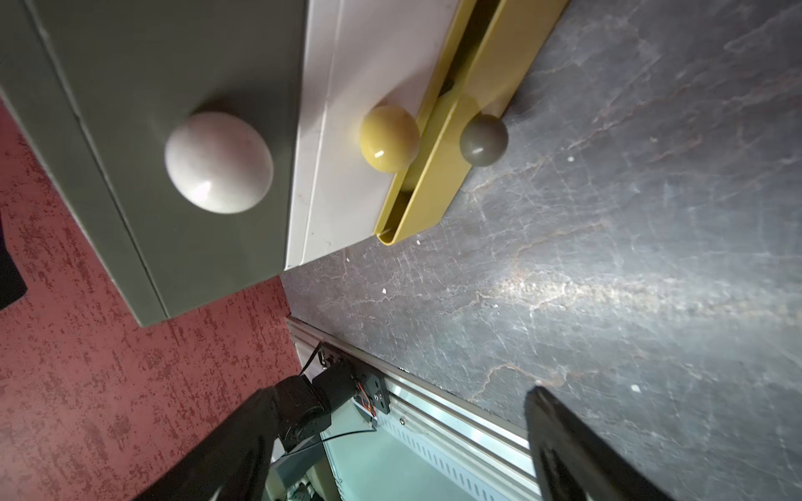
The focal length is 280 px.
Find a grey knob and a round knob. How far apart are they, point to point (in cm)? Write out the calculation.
Grey knob: at (486, 138), depth ≈ 16.4 cm
Round knob: at (218, 160), depth ≈ 8.2 cm
Offset across the image ≈ 11.0 cm
Depth offset = 16.4 − 8.2 = 8.2 cm
Total distance = √(offset across the image² + depth offset²) = √(11.0² + 8.2²) = 13.7 cm
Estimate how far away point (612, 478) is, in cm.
5.9
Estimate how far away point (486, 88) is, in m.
0.156
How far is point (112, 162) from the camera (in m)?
0.081
